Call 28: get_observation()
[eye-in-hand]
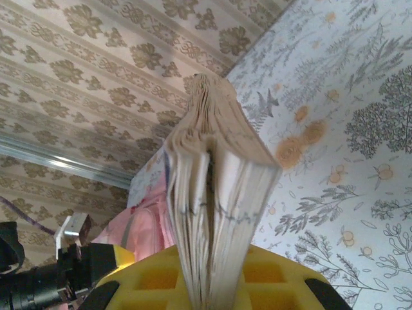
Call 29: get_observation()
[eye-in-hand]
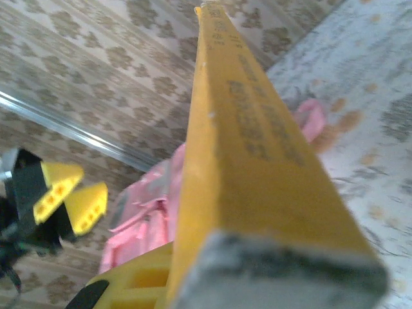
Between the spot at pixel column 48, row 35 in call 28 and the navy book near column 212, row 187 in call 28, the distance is 0.618 metres.
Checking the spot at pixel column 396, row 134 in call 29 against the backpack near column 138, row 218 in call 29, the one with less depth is the spot at pixel column 396, row 134 in call 29.
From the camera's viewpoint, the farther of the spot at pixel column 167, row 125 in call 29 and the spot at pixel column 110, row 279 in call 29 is the spot at pixel column 167, row 125 in call 29.
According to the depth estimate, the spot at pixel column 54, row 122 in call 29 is 0.830 metres from the camera.
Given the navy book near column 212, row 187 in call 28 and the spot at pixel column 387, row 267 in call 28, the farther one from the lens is the spot at pixel column 387, row 267 in call 28.
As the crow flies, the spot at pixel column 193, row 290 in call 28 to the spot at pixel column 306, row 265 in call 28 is 0.239 metres.
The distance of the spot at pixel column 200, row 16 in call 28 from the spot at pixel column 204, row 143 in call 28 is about 0.508 metres.
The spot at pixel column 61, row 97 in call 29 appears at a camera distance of 0.777 metres.
